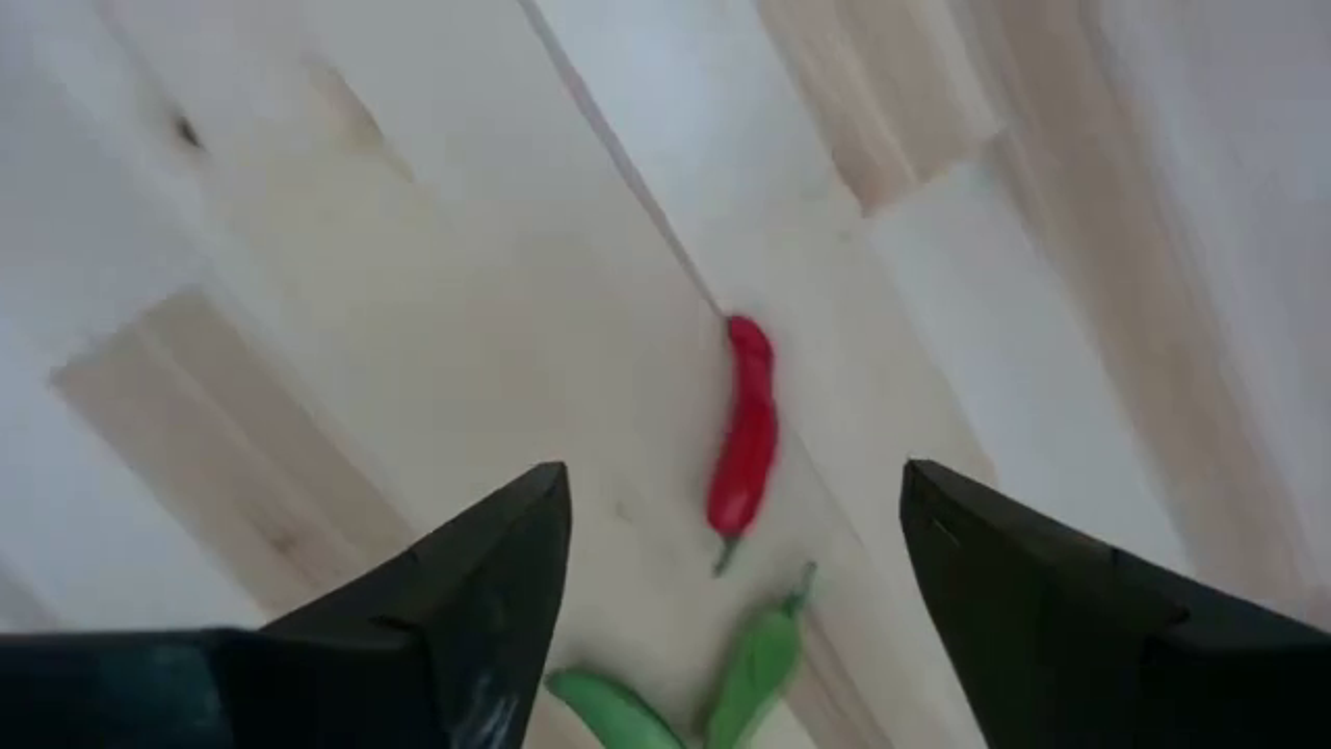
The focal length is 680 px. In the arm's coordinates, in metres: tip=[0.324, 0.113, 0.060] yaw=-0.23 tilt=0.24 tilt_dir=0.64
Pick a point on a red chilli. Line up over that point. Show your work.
Red chilli: pixel (741, 435)
Going straight down, the gripper lands at: (677, 407)
Gap right in the image: about 0.016 m
Gap up in the image: about -0.007 m
Image right, in the arm's axes = (cos(yaw), sin(yaw)) = (cos(-0.23), sin(-0.23)) = (0.974, -0.228)
Image up, in the arm's axes = (-sin(yaw), cos(yaw)) = (0.228, 0.974)
Move = gap right * image right + gap up * image up = 0.016 * (0.974, -0.228) + (-0.007) * (0.228, 0.974) = (0.014, -0.010) m
Target = tip + move = (0.324, 0.113) + (0.014, -0.010) = (0.338, 0.103) m
Length of the move = sqrt(0.014^2 + (-0.010)^2) = 0.017 m
Lined up already (within 0.02 m)? 0.017 < 0.02, so yes
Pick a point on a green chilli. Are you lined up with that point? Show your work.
Green chilli: pixel (760, 664)
Going straight down, the gripper lands at: (677, 407)
Gap right in the image: about 0.023 m
Gap up in the image: about -0.072 m
Image right, in the arm's axes = (cos(yaw), sin(yaw)) = (cos(-0.23), sin(-0.23)) = (0.974, -0.228)
Image up, in the arm's axes = (-sin(yaw), cos(yaw)) = (0.228, 0.974)
Move = gap right * image right + gap up * image up = 0.023 * (0.974, -0.228) + (-0.072) * (0.228, 0.974) = (0.006, -0.075) m
Target = tip + move = (0.324, 0.113) + (0.006, -0.075) = (0.330, 0.038) m
Length of the move = sqrt(0.006^2 + (-0.075)^2) = 0.075 m
Lined up (within 0.02 m)? 0.075 >= 0.02, so no
